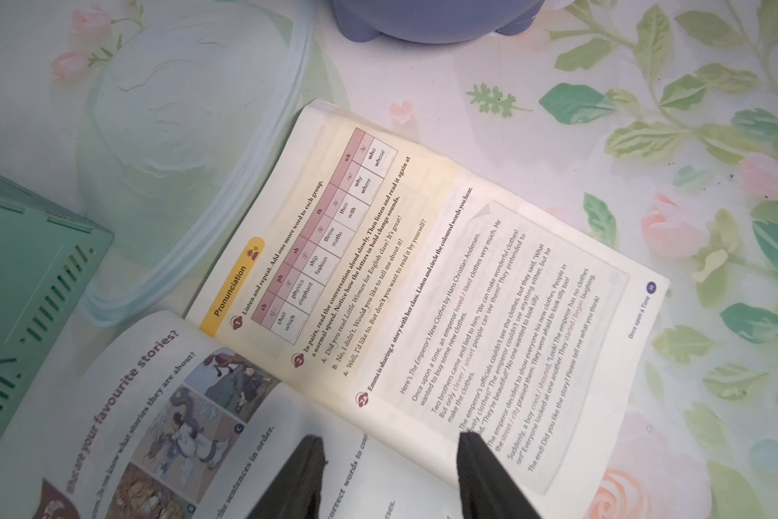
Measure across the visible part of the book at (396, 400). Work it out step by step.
Real size ≈ 27.1 cm
Opposite edges: (190, 307), (594, 491)
Apparent size = √((594 - 190)² + (491 - 307)²) = 444 px
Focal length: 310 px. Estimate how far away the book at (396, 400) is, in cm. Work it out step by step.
Distance = focal length × real size / apparent size = 310 × 27.1 / 444 = 18.9 cm
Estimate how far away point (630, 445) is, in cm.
18.5
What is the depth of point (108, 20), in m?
0.23
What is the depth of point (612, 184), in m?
0.21
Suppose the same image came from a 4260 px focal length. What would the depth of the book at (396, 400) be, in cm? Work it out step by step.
Distance = focal length × real size / apparent size = 4260 × 27.1 / 444 = 260.0 cm
